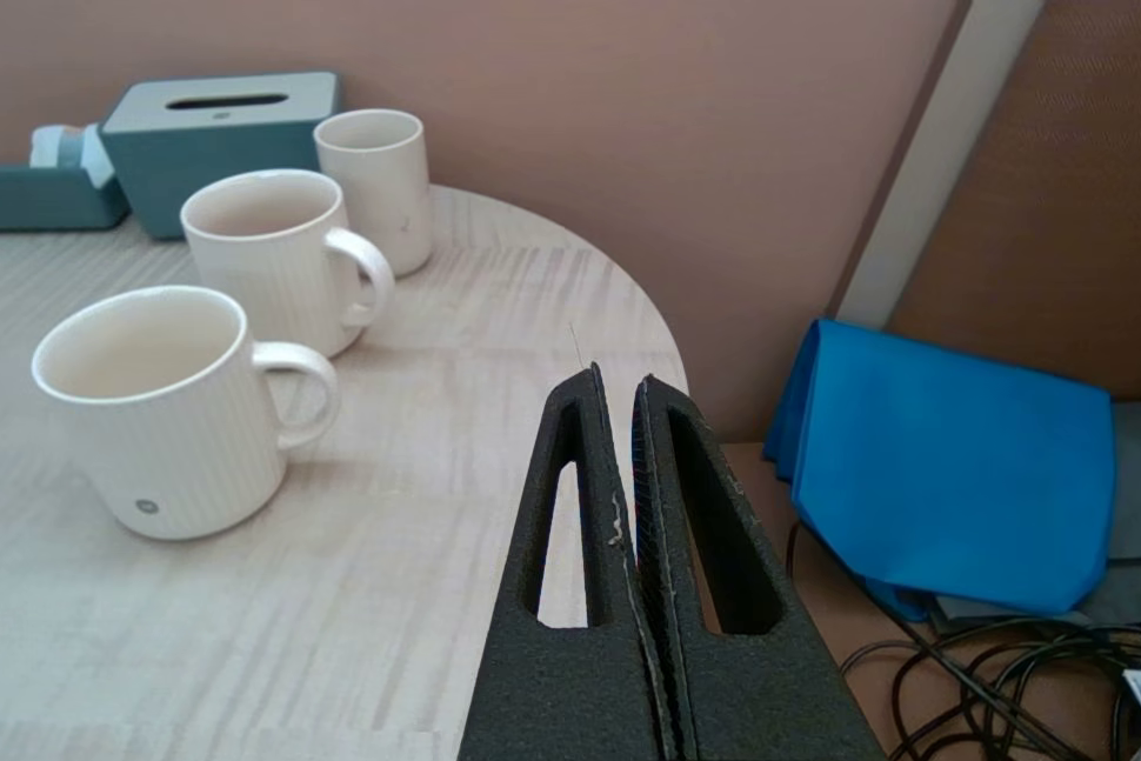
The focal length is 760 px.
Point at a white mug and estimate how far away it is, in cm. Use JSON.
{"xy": [148, 366], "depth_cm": 37.6}
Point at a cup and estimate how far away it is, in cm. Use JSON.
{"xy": [389, 209], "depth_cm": 52.3}
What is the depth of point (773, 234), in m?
0.750
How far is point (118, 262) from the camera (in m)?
0.567
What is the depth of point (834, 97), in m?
0.655
